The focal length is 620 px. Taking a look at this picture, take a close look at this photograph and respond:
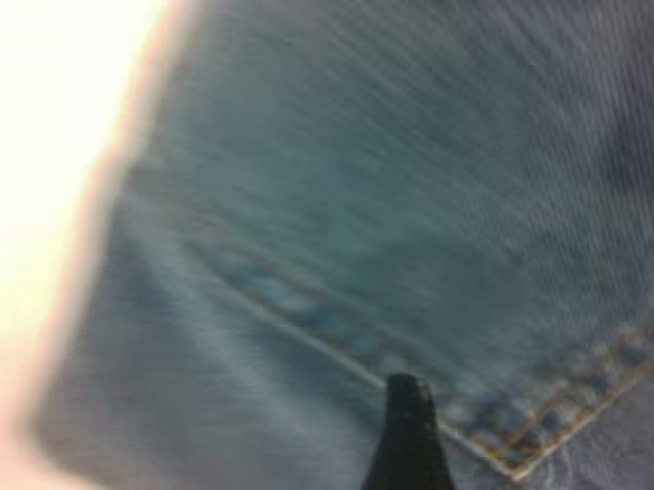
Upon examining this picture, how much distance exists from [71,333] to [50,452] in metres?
0.053

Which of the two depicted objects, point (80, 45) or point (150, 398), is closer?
point (80, 45)

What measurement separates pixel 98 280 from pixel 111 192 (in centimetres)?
2.8

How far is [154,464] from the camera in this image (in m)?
0.206

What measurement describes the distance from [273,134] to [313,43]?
23mm

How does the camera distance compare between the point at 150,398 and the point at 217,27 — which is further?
the point at 150,398

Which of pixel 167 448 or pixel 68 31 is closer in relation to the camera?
pixel 68 31

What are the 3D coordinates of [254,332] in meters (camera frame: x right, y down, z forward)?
(-0.019, 0.023, 0.176)

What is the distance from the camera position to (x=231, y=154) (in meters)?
0.153

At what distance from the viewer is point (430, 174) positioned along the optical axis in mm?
148

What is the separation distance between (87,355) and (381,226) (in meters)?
0.100

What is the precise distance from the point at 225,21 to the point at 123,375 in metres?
0.110

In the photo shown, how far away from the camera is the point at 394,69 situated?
0.139m

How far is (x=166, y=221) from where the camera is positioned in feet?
0.538

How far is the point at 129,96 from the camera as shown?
15.0 centimetres

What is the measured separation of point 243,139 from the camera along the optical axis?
151mm

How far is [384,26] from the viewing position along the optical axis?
0.443ft

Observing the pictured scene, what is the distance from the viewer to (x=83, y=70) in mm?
145

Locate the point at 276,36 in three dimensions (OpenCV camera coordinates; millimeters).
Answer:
(-10, -48, 139)

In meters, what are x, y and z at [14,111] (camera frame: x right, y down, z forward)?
(-0.076, -0.035, 0.156)

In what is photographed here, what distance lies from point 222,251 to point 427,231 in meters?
0.054
